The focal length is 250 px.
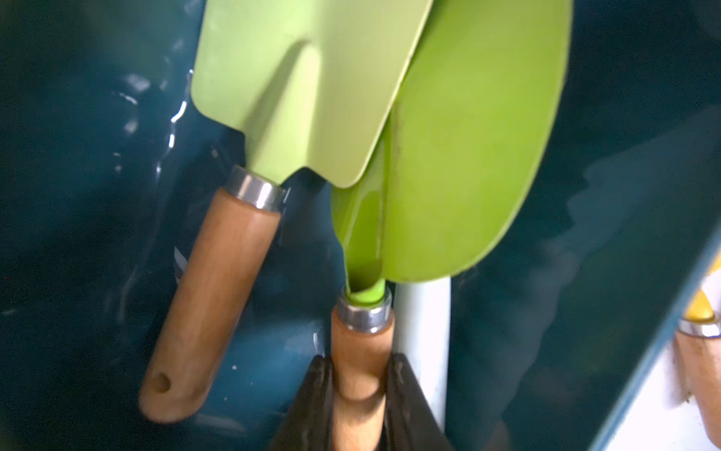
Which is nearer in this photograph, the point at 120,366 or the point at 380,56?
the point at 380,56

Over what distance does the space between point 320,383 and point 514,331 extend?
75 millimetres

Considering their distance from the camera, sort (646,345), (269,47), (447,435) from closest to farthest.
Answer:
(646,345) → (269,47) → (447,435)

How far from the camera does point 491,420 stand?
96 millimetres

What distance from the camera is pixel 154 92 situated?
80 millimetres

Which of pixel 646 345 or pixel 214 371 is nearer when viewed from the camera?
pixel 646 345

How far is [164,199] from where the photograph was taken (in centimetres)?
9.3

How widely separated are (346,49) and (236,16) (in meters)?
0.036

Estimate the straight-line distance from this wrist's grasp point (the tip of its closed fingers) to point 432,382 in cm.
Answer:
3.7

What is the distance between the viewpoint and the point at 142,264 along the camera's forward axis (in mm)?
97

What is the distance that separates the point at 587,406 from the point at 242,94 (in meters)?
0.143

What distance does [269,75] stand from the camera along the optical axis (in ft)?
0.289

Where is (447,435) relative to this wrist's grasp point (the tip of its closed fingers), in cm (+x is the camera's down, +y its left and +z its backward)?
(3.7, -3.9, -1.7)

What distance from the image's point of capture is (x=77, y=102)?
64mm

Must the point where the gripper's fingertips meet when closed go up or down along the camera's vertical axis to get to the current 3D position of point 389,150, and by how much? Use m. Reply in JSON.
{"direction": "up", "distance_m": 0.073}

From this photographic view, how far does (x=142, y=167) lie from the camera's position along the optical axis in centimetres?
8.6

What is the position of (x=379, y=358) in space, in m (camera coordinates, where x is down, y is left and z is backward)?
(0.043, -0.007, -0.086)

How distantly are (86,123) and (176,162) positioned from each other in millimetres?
25

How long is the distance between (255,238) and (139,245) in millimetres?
47

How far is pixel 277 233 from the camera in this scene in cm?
10.7

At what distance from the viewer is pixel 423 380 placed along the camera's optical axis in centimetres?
11.3

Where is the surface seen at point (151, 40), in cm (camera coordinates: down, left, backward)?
(-5.1, 6.1, -7.4)

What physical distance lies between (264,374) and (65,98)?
114mm

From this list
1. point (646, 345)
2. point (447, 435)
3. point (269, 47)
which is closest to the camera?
point (646, 345)

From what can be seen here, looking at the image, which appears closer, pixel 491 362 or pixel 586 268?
pixel 586 268

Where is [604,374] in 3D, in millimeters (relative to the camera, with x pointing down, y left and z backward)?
(40, -69, -71)

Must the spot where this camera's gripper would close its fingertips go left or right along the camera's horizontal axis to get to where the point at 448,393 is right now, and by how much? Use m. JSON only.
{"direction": "right", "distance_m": 0.041}
